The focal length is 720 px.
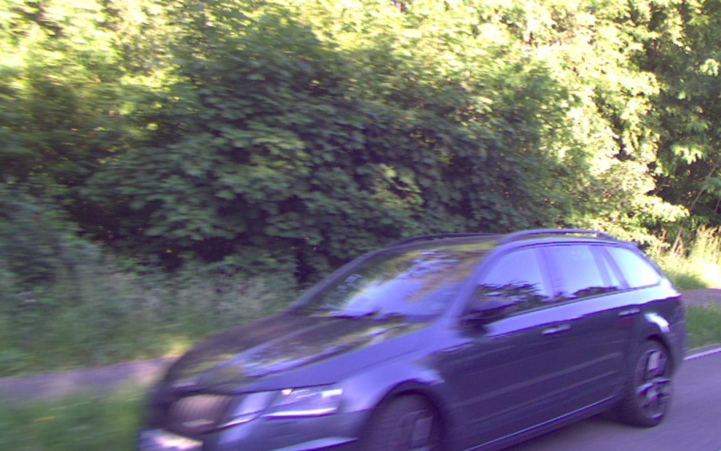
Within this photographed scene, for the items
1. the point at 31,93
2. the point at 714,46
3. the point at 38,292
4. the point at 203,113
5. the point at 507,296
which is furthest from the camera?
the point at 714,46

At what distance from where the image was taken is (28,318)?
819 cm

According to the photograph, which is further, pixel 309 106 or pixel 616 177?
pixel 616 177

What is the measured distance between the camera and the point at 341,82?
37.4 ft

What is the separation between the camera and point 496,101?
1326cm

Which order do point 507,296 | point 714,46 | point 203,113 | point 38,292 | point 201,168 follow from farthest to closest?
point 714,46
point 201,168
point 203,113
point 38,292
point 507,296

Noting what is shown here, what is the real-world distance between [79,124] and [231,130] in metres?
3.96

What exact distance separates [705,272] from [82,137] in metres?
14.7

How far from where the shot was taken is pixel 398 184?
44.4ft

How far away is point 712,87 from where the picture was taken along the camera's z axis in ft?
67.0

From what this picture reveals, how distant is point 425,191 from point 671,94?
12.7 m

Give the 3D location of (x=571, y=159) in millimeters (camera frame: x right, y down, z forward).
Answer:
(4650, -1405, 15879)

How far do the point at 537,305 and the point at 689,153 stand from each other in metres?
20.6

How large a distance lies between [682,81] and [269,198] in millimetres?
15625

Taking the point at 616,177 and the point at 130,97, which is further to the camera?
the point at 616,177

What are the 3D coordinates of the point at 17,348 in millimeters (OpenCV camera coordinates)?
(-3711, 1279, 7874)

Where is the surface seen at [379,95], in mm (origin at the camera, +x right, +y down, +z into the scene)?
(316, -2146, 12391)

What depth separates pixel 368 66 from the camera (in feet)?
39.5

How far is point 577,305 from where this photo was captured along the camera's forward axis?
16.1 feet

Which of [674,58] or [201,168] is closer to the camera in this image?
[201,168]

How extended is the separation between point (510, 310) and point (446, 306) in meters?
0.71

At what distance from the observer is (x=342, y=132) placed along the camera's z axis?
10.5 meters

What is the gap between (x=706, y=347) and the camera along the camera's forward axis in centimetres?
878
